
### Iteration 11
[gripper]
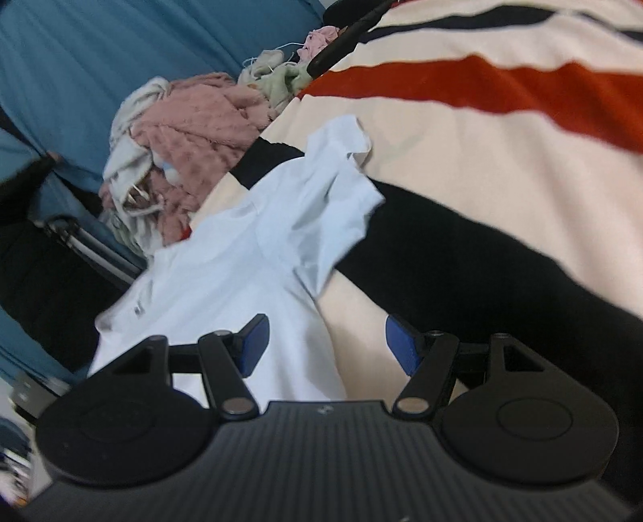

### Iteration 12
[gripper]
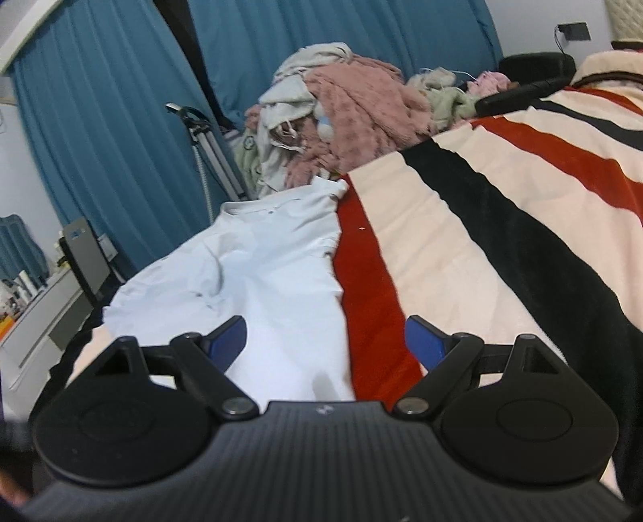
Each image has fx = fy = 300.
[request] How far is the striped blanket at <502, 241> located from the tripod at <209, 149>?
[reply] 57.1 in
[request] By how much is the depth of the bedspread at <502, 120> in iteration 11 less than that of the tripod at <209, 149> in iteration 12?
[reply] 46.8 in
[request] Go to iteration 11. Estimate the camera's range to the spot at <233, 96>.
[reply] 36.8 in
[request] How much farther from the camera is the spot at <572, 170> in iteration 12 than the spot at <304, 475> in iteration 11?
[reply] 10.8 in
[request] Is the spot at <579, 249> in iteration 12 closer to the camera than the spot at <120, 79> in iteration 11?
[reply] yes
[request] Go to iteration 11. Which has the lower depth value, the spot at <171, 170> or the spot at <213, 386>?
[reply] the spot at <213, 386>
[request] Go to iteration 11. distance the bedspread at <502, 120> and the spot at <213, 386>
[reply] 10.5 in
